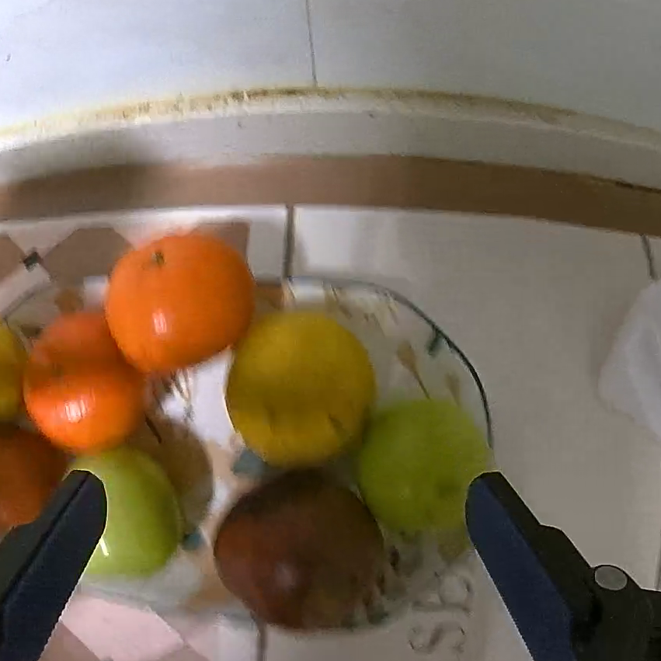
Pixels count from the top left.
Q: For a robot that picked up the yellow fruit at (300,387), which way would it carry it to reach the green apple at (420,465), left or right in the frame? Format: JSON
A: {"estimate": "right"}
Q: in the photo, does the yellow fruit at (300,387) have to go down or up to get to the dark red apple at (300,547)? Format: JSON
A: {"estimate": "down"}
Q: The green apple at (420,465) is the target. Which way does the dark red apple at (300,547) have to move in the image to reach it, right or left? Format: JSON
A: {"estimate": "right"}
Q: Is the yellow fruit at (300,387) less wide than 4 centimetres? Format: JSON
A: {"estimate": false}
